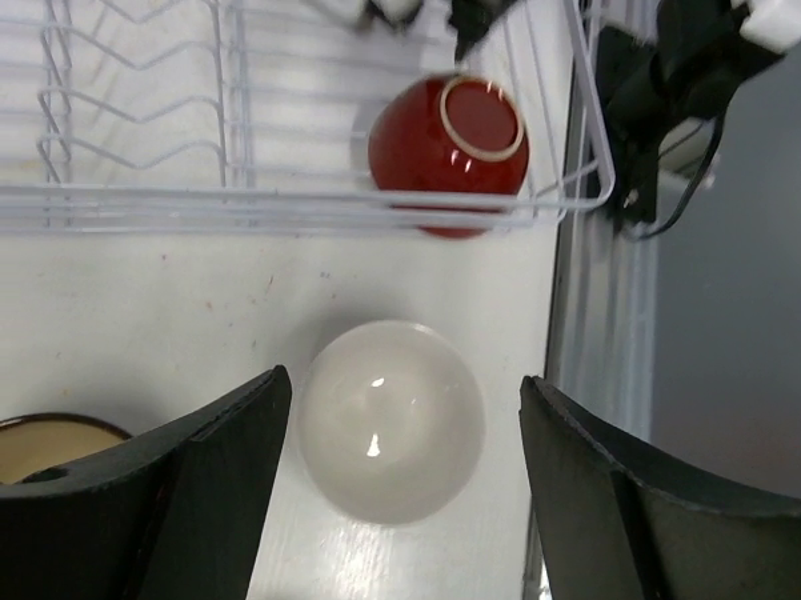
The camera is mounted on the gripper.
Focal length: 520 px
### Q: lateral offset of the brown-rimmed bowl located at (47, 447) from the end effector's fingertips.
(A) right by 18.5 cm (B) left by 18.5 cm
B

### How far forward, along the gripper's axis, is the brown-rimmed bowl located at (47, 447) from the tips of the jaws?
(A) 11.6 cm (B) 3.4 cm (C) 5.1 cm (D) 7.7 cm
B

